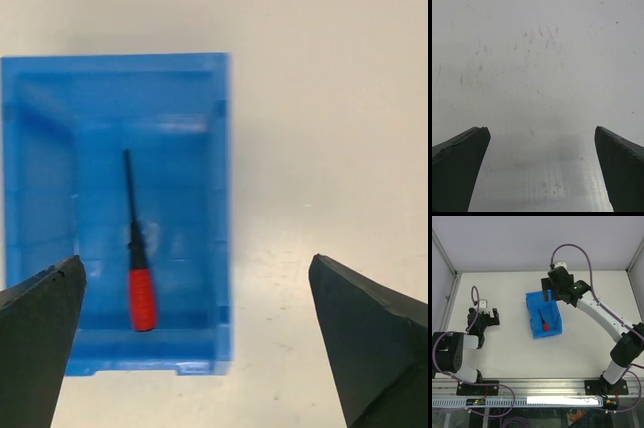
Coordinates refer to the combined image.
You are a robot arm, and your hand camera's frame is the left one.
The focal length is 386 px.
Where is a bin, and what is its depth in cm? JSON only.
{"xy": [24, 196], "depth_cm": 26.9}
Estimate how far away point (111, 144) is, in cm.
36.6
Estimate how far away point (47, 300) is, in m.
0.113
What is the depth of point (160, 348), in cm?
33.5
